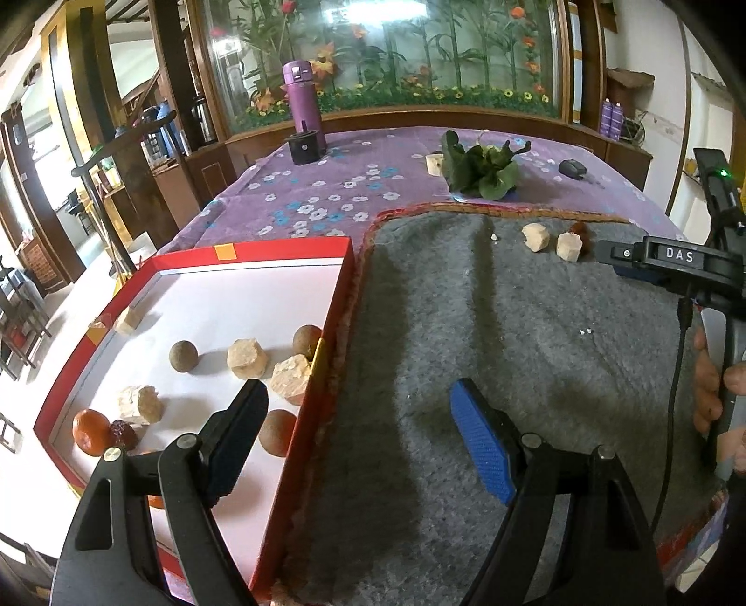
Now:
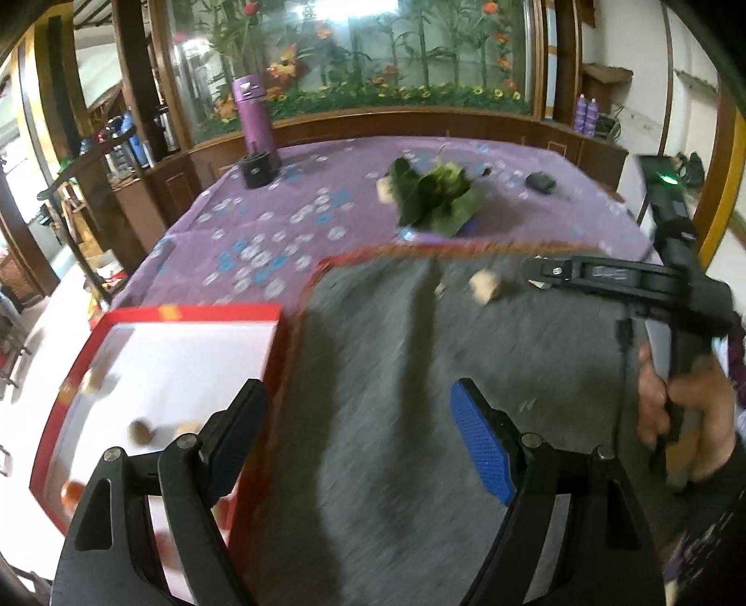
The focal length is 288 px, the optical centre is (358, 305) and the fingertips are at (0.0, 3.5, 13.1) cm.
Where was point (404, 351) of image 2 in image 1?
[468, 281]
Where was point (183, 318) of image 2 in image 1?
[238, 257]
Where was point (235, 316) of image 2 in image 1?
[301, 249]
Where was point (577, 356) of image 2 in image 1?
[625, 303]
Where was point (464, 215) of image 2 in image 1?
[508, 184]
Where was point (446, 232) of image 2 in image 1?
[493, 198]
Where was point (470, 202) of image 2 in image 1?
[513, 171]
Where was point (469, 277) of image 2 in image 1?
[518, 230]
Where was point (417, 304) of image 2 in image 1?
[475, 246]
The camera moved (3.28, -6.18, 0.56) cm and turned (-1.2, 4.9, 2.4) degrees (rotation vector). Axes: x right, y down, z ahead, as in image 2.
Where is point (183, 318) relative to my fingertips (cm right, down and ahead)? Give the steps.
Same point in image 1: (238, 257)
Lens distortion: too large to triangulate
Depth by eye: about 25.5 cm
Right of the camera: about -17.9 cm
Down from the camera: about 1.4 cm
From the fingertips = (right, down, depth) - fingertips = (-17.9, 1.4, 25.5) - (0.0, 3.5, 13.1) = (-17.9, -2.1, 12.4) cm
Between the fingers? no
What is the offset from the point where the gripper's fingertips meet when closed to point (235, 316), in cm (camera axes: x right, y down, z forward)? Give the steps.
Same point in image 1: (301, 249)
Lens distortion: small
Corrected for the turn = (301, 249) rotated by (1.2, -4.9, -2.4) degrees = (272, 244)
Parallax in y = 244 - 316 = -72 px
Pixels from centre = 244 - 305 = -61 px
Depth = (focal length * move down - pixels from centre * move ahead) / parallax = (288 * (-6.18) - (-61) * 0.56) / (-72) = (-1779.84 - (-34.16)) / (-72) = -1745.68 / (-72) = 24.2 cm
Right of the camera: about -11.0 cm
Down from the camera: about 1.0 cm
From the fingertips = (right, down, depth) - fingertips = (-11.0, 1.0, 24.2) - (0.0, 3.5, 13.1) = (-11.0, -2.5, 11.1) cm
Between the fingers? no
